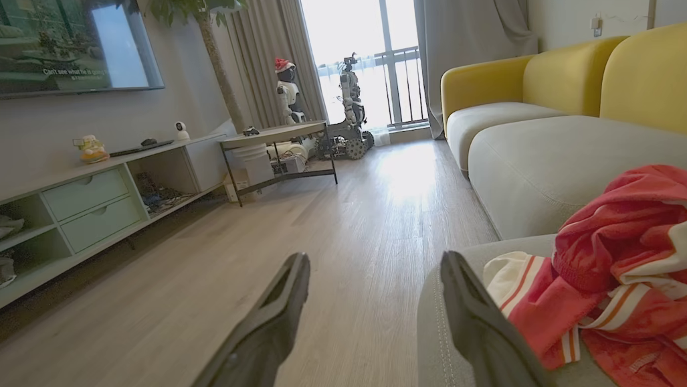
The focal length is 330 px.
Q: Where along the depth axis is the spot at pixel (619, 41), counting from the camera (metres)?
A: ~1.39 m
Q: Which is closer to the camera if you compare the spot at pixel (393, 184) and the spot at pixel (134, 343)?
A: The spot at pixel (134, 343)
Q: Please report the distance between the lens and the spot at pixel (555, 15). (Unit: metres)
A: ~2.46 m
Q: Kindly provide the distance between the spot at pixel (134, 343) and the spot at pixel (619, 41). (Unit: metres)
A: ~2.24 m
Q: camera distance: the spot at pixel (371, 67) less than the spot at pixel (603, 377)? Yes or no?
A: No
